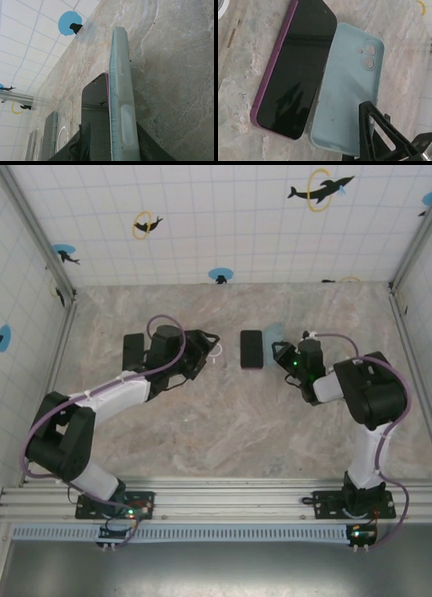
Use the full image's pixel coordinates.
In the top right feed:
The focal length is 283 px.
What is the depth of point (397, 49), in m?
0.537
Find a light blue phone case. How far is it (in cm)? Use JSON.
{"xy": [346, 91], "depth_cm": 32.9}
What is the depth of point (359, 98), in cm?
33.6
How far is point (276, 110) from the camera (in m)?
0.259
